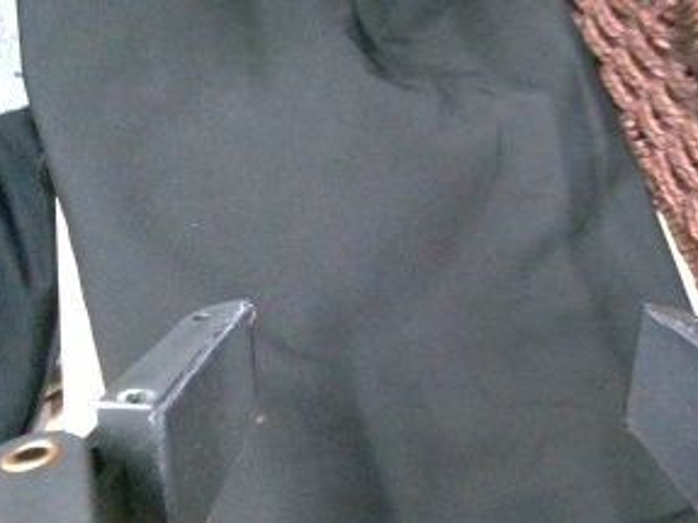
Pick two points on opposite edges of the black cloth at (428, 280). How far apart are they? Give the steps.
Real size: about 20.2 cm
Endpoints: (89, 299), (672, 267)
Size in pixels = sqrt((672 - 89)^2 + (299 - 267)^2) = 584 px
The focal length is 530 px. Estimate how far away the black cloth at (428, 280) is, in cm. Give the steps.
Depth = focal length * real size / size in pixels = 530 * 20.2 / 584 = 18.3 cm
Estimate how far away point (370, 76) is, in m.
0.193
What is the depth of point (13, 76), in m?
1.046
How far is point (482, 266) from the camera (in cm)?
18.0
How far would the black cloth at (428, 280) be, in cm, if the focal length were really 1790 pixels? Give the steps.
Depth = focal length * real size / size in pixels = 1790 * 20.2 / 584 = 61.9 cm
